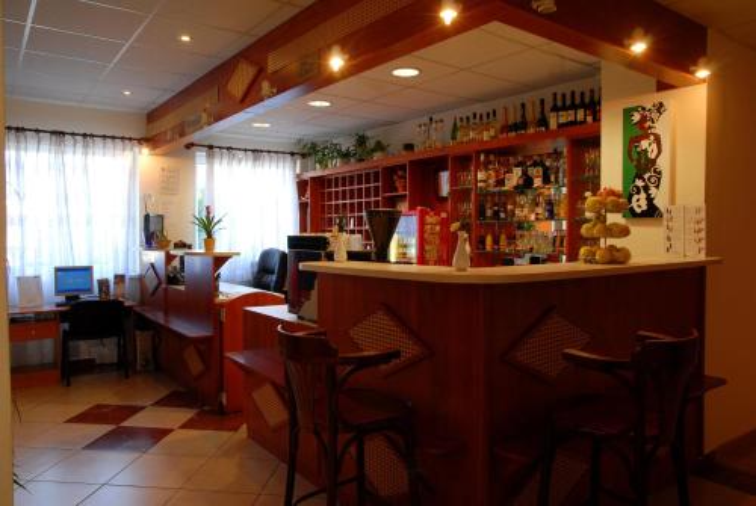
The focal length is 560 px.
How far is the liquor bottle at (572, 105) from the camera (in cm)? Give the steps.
Edges: (571, 90), (571, 124)
True span ≈ 28.9 cm
Span in pixels = 124 - 90 = 34 px
Distance = focal length * true span / span in pixels = 560 * 28.9 / 34 = 476.0 cm
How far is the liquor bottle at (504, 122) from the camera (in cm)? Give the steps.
Edges: (505, 105), (504, 134)
True span ≈ 28.3 cm
Span in pixels = sqrt((505 - 504)^2 + (134 - 105)^2) = 29 px
Distance = focal length * true span / span in pixels = 560 * 28.3 / 29 = 546.5 cm
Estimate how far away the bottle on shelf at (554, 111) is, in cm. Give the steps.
Edges: (555, 92), (552, 129)
True span ≈ 32.2 cm
Span in pixels = sqrt((555 - 552)^2 + (129 - 92)^2) = 37 px
Distance = focal length * true span / span in pixels = 560 * 32.2 / 37 = 487.4 cm
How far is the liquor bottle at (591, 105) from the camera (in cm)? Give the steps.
Edges: (590, 88), (593, 122)
True span ≈ 27.8 cm
Span in pixels = sqrt((593 - 590)^2 + (122 - 88)^2) = 34 px
Distance = focal length * true span / span in pixels = 560 * 27.8 / 34 = 457.9 cm
